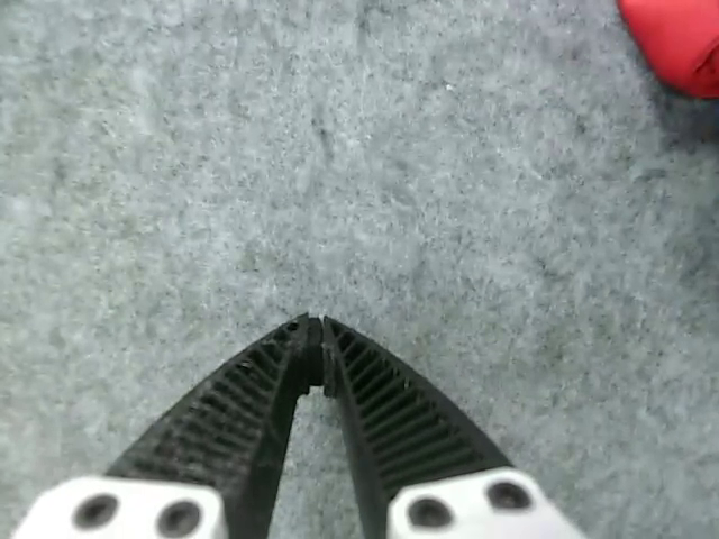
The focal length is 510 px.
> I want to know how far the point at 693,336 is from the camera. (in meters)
0.139 m
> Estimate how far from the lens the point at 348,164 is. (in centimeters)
14.0 cm
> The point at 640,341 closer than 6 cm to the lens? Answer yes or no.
no
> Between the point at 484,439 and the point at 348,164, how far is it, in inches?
3.2 in
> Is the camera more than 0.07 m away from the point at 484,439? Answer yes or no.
yes
